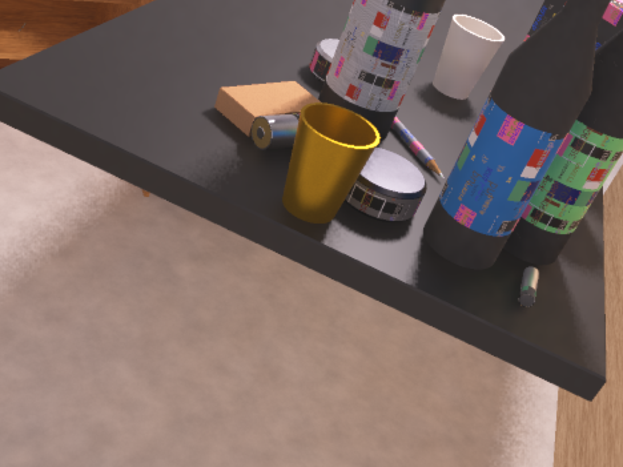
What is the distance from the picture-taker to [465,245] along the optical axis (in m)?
0.715

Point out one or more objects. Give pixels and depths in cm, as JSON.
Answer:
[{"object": "bottle", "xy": [525, 120], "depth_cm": 64.4}, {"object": "box", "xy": [261, 101], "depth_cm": 80.9}, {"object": "marker", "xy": [415, 147], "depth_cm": 87.7}]

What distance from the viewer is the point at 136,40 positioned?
88.3 centimetres

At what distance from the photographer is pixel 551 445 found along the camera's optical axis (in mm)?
1898

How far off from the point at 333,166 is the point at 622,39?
0.905 ft

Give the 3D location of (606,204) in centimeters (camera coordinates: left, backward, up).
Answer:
(-94.4, -248.2, 9.4)

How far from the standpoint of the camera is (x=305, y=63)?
3.245ft

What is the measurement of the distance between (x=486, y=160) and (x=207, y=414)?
112.5 centimetres

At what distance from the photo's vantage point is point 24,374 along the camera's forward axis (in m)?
1.586

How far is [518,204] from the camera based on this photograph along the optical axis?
0.692 meters

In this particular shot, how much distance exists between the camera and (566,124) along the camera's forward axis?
2.128ft

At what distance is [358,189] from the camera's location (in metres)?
0.731

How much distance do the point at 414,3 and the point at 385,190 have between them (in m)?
0.197

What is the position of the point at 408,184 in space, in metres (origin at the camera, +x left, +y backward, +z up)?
(-0.091, -0.745, 0.047)
